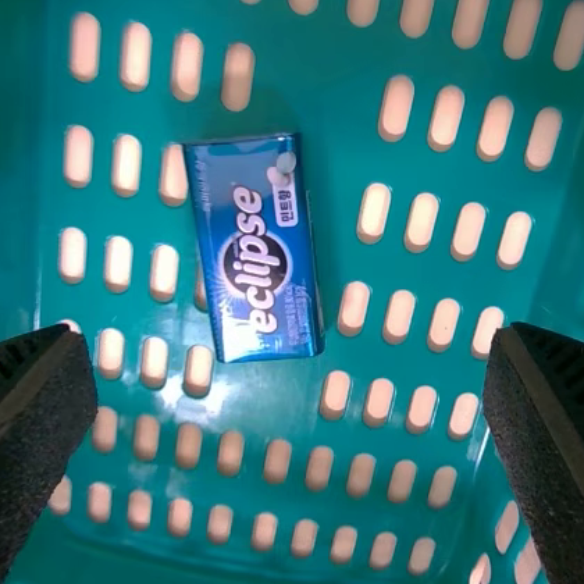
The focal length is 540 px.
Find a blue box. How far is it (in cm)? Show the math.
Location: (249, 196)
Endpoints: (240, 141), (274, 358)
Apparent span = √((274 − 240)² + (358 − 141)²) = 220 px
Real span ≈ 7.4 cm
Distance from the camera = focal length × real span ÷ apparent span = 540 × 7.4 ÷ 220 = 18.2 cm
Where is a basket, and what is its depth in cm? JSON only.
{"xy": [537, 141], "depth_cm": 19.3}
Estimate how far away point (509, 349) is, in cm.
10.5
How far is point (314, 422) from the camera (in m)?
0.223
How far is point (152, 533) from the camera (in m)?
0.239
